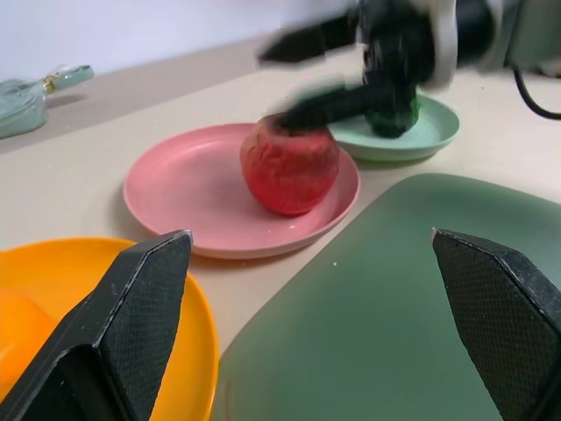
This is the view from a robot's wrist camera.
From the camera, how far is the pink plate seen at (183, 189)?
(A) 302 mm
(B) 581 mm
(A)
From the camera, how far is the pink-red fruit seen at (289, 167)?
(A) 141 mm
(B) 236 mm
(B)
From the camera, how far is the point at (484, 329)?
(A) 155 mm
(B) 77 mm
(B)
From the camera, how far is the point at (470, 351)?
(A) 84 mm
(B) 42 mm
(A)
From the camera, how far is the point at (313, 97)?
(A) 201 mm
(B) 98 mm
(A)
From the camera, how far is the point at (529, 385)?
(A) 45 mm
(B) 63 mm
(B)
